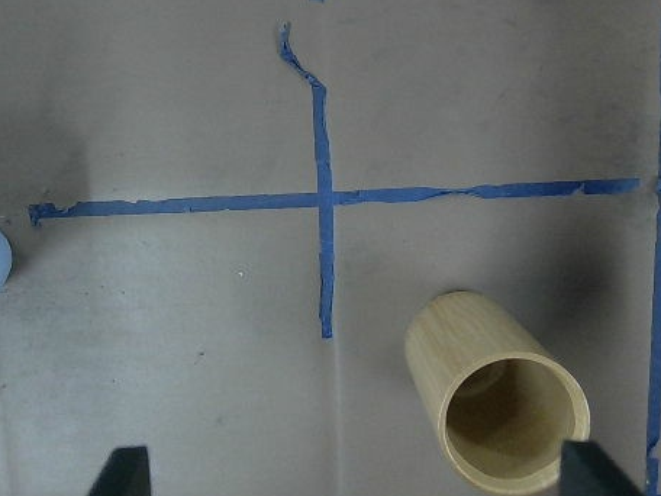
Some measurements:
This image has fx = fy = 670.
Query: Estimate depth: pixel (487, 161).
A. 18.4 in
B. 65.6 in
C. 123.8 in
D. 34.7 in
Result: A. 18.4 in
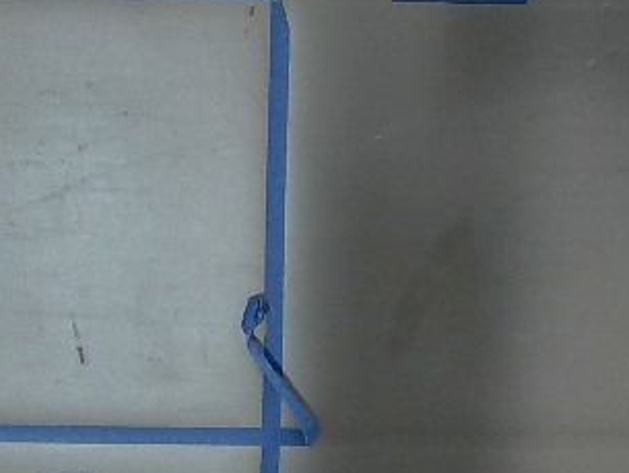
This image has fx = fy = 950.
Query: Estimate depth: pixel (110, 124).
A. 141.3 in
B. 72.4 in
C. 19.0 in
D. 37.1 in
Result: C. 19.0 in
